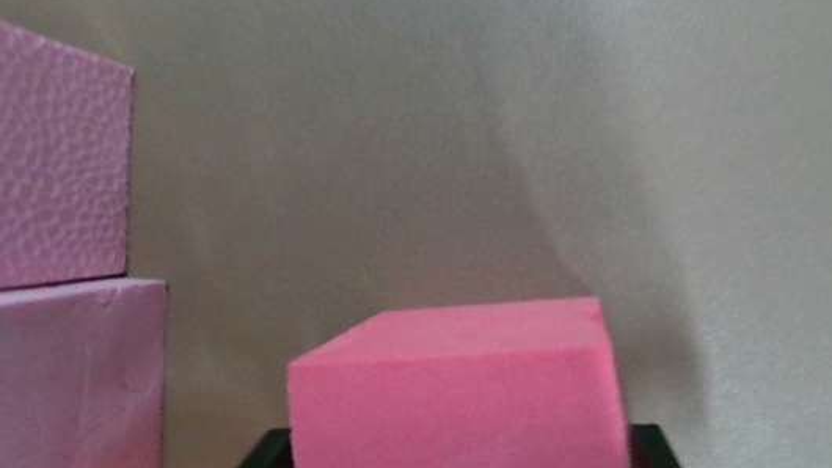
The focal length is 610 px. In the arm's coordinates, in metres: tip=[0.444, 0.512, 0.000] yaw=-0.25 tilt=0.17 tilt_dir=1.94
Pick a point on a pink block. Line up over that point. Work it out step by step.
Pink block: pixel (462, 453)
Where the gripper would land: (466, 440)
Offset right in the image ≈ 0.008 m
Offset up in the image ≈ 0.020 m, after correcting for the viewing angle (in raw pixels, the point is below the landing spot)
Image right, in the arm's axes = (cos(yaw), sin(yaw)) = (cos(-0.25), sin(-0.25)) = (0.969, -0.247)
Image up, in the arm's axes = (-sin(yaw), cos(yaw)) = (0.247, 0.969)
Move = offset right × image right + offset up × image up = 0.008 × (0.969, -0.247) + 0.020 × (0.247, 0.969) = (0.013, 0.017) m
New position = tip + move = (0.444, 0.512) + (0.013, 0.017) = (0.457, 0.529) m
Distance to move = √(0.013² + 0.017²) = 0.021 m
Lined up before the move (within 0.02 m)? 0.021 ≥ 0.02, so no
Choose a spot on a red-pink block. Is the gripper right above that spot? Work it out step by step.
Red-pink block: pixel (82, 346)
Where the gripper would land: (466, 440)
Offset right in the image ≈ -0.087 m
Offset up in the image ≈ 0.030 m
Image right, in the arm's axes = (cos(yaw), sin(yaw)) = (cos(-0.25), sin(-0.25)) = (0.969, -0.247)
Image up, in the arm's axes = (-sin(yaw), cos(yaw)) = (0.247, 0.969)
Move = offset right × image right + offset up × image up = -0.087 × (0.969, -0.247) + 0.030 × (0.247, 0.969) = (-0.077, 0.051) m
New position = tip + move = (0.444, 0.512) + (-0.077, 0.051) = (0.367, 0.563) m
Distance to move = √((-0.077)² + 0.051²) = 0.092 m
Lined up (within 0.02 m)? 0.092 ≥ 0.02, so no
